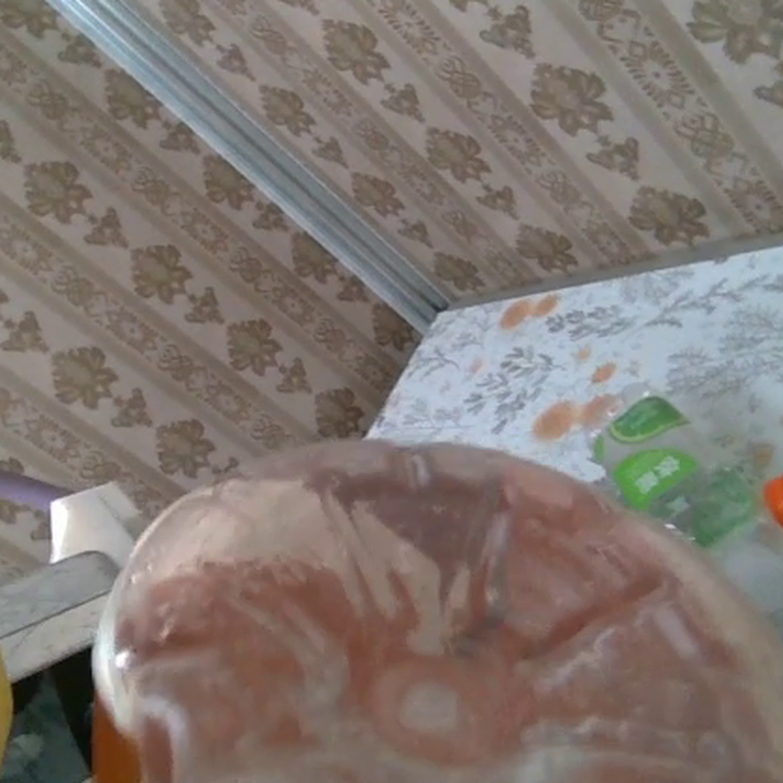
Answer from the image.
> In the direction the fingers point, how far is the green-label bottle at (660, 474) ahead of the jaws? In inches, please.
10.9 inches more.
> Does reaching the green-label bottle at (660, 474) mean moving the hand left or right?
That's right.
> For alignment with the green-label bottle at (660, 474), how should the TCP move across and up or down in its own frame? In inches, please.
Shift 8.0 inches right and 5.6 inches down.
